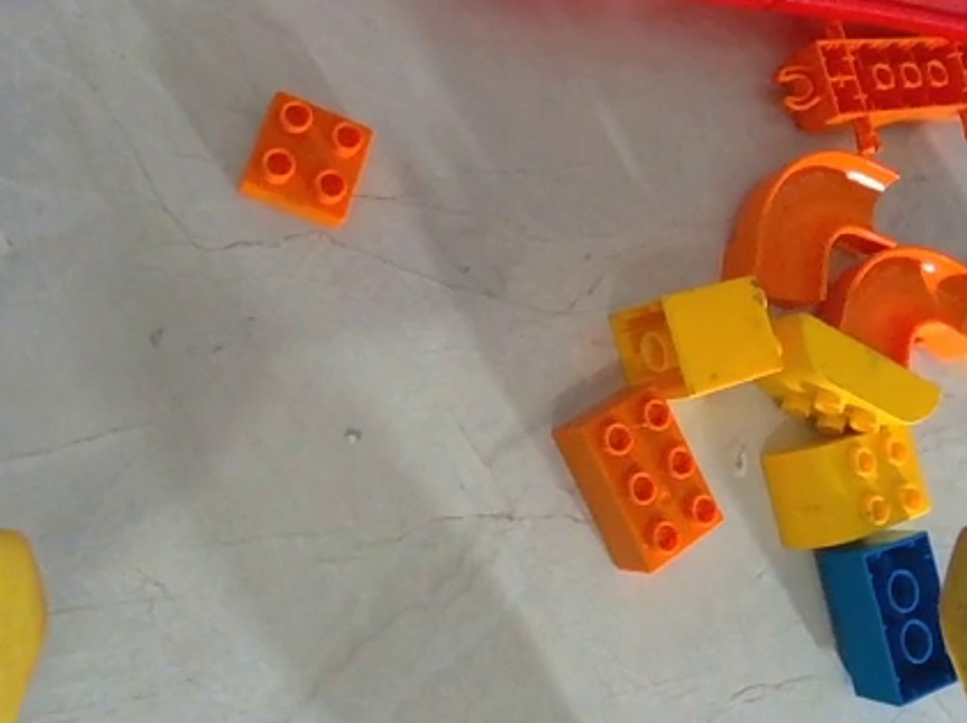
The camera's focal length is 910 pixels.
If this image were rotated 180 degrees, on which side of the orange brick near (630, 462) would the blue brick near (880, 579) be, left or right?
left
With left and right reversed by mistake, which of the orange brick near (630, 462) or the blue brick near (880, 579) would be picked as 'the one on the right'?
the orange brick
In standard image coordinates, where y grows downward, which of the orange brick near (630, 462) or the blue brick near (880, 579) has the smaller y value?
the orange brick
